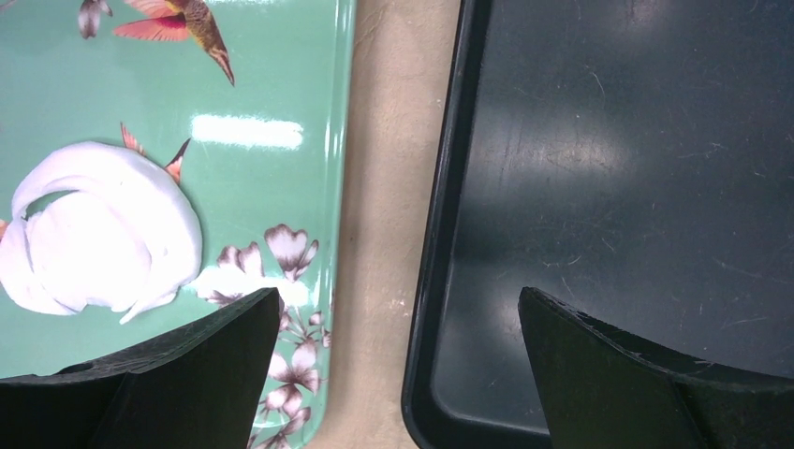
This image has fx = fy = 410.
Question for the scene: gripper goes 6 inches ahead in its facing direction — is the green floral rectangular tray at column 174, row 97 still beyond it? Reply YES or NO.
NO

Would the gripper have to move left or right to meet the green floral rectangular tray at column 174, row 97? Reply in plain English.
Left, no doubt.

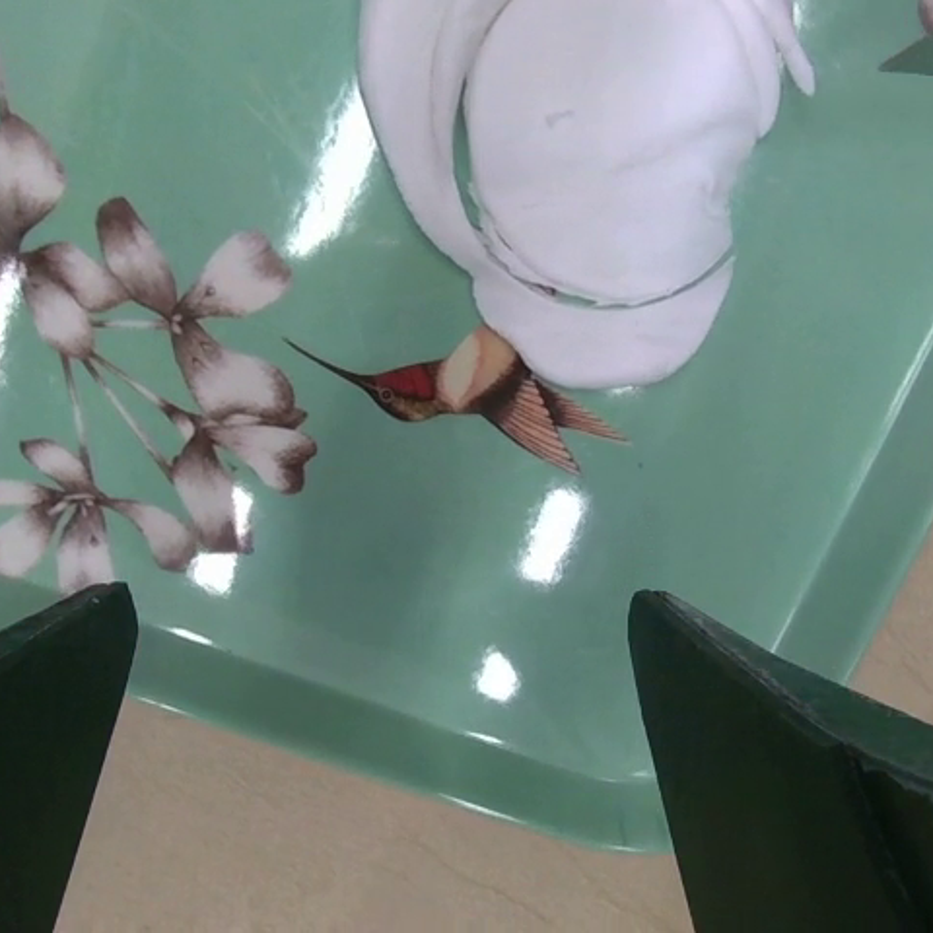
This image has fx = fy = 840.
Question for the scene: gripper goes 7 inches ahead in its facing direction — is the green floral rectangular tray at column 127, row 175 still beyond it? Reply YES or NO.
NO

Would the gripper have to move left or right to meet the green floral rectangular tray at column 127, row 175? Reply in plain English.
Left, no doubt.

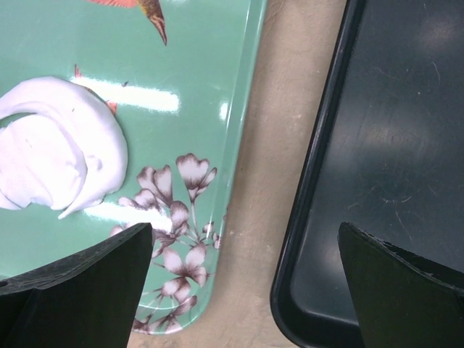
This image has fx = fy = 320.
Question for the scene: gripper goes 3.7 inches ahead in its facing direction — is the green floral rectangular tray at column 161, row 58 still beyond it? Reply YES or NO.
YES

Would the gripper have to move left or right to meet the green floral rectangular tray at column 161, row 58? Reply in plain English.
Left, no doubt.

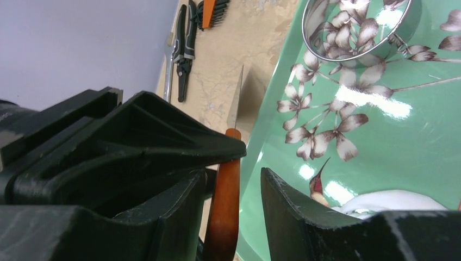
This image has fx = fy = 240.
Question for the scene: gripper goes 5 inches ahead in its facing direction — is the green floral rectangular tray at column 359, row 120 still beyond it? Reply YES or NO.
NO

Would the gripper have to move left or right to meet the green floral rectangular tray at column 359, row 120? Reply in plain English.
Right, no doubt.

